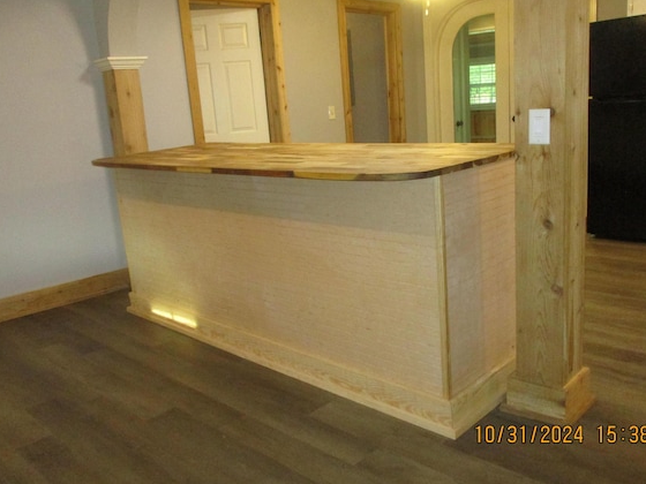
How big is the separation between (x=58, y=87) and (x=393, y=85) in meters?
3.33

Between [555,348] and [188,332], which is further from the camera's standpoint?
[188,332]

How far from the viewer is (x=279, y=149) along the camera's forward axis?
10.7 feet

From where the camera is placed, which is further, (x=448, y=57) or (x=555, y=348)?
(x=448, y=57)

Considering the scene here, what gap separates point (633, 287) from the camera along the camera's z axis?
362cm

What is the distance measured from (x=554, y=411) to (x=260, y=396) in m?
1.19

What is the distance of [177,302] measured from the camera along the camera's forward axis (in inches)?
140

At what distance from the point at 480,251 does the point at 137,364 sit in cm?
180

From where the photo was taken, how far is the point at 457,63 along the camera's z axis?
21.2 feet

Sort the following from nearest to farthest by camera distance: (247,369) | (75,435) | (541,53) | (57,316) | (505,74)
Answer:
(541,53) < (75,435) < (247,369) < (57,316) < (505,74)

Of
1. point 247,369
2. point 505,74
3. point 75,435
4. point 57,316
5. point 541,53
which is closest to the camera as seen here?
point 541,53

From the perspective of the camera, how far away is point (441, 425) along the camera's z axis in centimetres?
227

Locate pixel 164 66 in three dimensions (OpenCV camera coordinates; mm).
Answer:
(-1140, -1264, 4415)

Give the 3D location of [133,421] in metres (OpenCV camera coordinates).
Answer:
(-0.78, 0.74, 2.55)

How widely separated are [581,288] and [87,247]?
129 inches

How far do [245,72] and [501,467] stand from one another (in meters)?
3.84

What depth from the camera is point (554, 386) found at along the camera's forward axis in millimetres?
2266

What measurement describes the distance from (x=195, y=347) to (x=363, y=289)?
123cm

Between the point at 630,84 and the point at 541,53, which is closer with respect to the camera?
the point at 541,53

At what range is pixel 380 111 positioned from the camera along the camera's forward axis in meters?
6.38

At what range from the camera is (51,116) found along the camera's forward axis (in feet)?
13.1

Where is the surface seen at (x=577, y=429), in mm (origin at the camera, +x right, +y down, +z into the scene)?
(916, 675, 2214)

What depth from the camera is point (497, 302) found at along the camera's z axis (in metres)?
2.50
